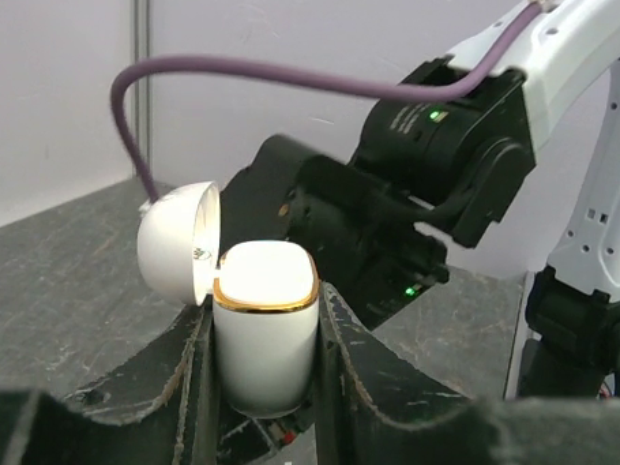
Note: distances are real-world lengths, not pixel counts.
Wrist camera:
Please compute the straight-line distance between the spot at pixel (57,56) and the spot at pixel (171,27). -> ~0.210 m
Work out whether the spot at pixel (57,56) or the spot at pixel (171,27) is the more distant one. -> the spot at pixel (171,27)
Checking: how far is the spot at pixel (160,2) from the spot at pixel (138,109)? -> ~0.197 m
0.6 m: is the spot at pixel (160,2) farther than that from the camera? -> yes
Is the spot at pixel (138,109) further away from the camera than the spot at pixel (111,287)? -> yes
